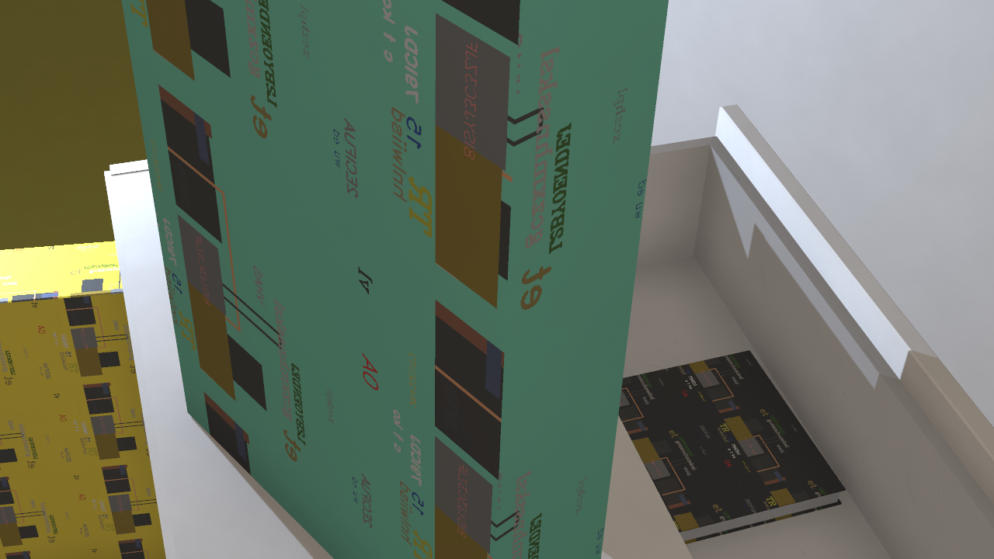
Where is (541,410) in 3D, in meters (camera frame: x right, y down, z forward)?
(0.014, 0.041, 0.435)

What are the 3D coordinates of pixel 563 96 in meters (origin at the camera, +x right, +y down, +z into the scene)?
(0.017, -0.047, 0.361)

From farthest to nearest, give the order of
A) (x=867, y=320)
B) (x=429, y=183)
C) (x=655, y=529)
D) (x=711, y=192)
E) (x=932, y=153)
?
(x=932, y=153) > (x=711, y=192) > (x=867, y=320) > (x=655, y=529) > (x=429, y=183)

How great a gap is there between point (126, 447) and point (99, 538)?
0.316ft

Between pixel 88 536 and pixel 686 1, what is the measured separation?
63.9 centimetres

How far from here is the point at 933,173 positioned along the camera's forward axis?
3.488 feet

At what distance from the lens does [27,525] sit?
3.249 ft

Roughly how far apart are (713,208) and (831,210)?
30.2cm

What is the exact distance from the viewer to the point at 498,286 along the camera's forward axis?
39.1 centimetres

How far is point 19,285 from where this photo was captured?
87.3 cm

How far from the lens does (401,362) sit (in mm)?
455

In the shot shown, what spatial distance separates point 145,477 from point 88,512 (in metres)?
0.053

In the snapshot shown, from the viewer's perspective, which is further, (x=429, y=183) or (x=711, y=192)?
(x=711, y=192)

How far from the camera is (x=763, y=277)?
0.832 metres

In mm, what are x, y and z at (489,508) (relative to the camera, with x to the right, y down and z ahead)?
(-2, 74, 451)

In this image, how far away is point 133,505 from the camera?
99.6cm

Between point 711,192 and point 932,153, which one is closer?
point 711,192

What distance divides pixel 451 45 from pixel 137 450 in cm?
67.1

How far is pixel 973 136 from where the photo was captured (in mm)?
1022

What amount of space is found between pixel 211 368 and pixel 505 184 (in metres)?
0.262

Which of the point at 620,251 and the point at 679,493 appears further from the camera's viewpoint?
the point at 679,493

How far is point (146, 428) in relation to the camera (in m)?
0.629

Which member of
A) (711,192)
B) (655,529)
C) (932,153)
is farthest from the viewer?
(932,153)
